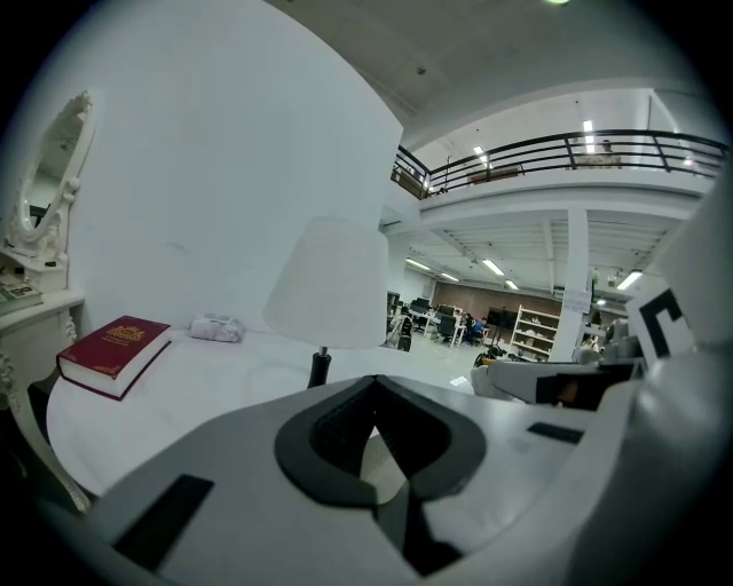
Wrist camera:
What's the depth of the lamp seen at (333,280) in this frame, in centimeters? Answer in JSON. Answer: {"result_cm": 22}
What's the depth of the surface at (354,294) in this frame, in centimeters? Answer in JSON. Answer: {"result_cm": 23}
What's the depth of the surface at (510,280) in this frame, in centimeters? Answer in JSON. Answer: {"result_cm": 448}
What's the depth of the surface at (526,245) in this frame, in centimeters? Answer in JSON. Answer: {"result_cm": 261}
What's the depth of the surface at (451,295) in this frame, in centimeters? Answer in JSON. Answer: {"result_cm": 531}
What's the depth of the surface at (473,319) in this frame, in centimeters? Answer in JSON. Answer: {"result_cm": 503}
